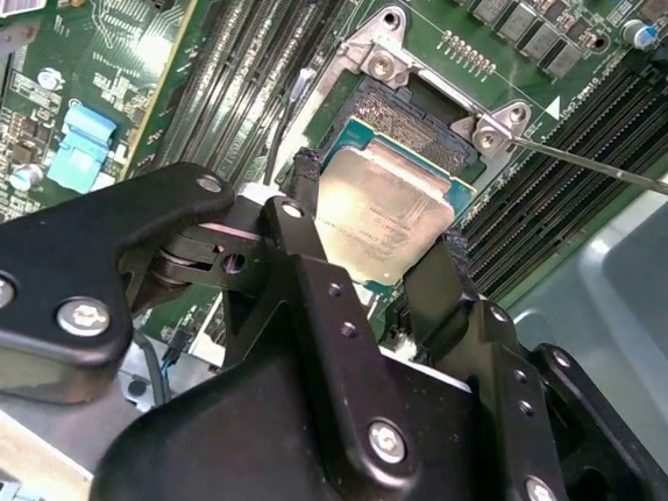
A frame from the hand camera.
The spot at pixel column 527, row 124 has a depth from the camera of 16.7 centimeters.
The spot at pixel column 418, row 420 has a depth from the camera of 7.7 centimeters.
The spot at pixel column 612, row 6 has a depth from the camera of 14.4 centimeters.
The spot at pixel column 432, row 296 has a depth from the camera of 14.0 centimeters.
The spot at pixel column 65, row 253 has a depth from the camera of 6.8 centimeters.
